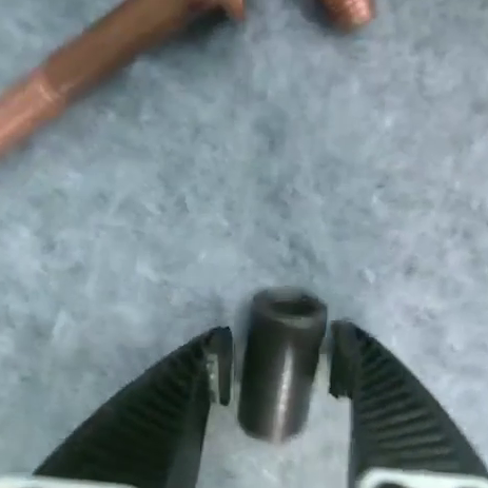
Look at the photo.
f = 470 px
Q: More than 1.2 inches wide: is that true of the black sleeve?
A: nope
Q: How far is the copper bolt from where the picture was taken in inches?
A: Maybe 3.5 inches.
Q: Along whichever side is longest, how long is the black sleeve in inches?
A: Looks like 1.4 inches.
